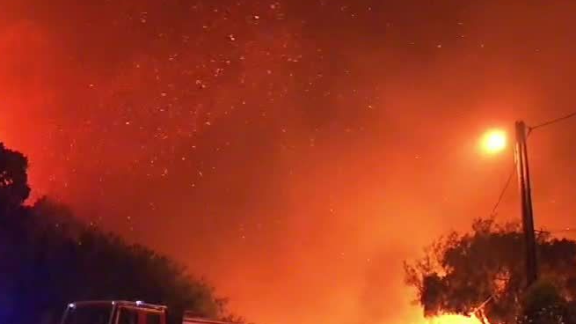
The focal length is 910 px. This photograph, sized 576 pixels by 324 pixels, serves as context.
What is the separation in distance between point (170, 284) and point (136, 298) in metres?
5.12

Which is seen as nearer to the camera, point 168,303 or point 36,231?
point 36,231

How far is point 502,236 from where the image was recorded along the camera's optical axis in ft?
175

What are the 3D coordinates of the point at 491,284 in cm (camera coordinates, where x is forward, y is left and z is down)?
(5225, -1133, 693)

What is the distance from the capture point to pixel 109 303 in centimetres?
2489

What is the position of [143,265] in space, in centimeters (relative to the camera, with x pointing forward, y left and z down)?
(5606, 901, 646)

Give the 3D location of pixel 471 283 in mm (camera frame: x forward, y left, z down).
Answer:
(52681, -10357, 6946)

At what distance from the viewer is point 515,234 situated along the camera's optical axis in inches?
2087

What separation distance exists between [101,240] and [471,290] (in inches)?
849

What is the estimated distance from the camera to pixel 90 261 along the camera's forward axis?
49872 mm

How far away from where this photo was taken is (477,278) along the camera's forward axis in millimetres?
52793

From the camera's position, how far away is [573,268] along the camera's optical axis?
160 feet

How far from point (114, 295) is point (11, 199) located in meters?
8.54

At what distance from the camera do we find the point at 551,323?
57.1 ft

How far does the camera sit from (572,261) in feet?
178

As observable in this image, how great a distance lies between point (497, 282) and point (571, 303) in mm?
38619

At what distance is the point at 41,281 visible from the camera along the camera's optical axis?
4670 centimetres

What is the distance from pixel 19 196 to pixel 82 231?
16.9 ft

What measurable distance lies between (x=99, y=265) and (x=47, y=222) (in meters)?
4.17
